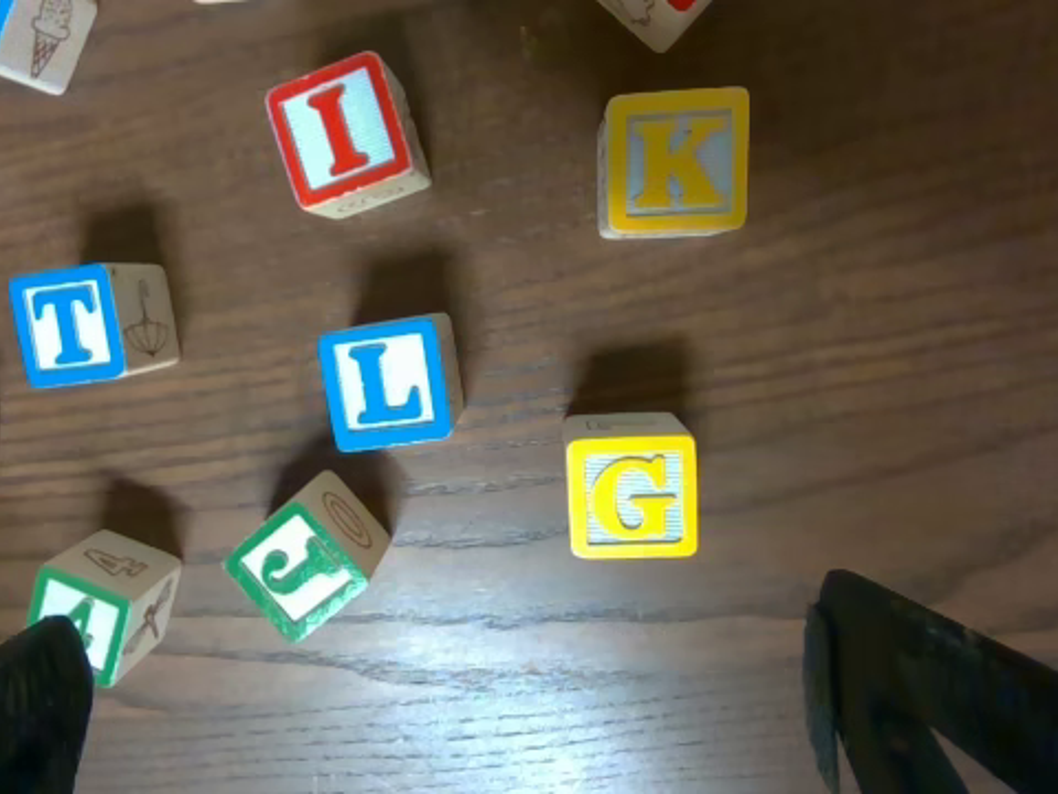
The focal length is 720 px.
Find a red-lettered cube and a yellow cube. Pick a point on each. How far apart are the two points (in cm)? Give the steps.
Red-lettered cube: pixel (340, 120), depth ≈ 16.9 cm
Yellow cube: pixel (631, 451), depth ≈ 17.0 cm
Offset across the image ≈ 10.5 cm
Depth offset = 17.0 − 16.9 = 0.1 cm
Total distance = √(offset across the image² + depth offset²) = √(10.5² + 0.1²) = 10.5 cm
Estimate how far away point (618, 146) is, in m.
0.160
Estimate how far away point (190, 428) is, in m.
0.221
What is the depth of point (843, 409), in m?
0.189
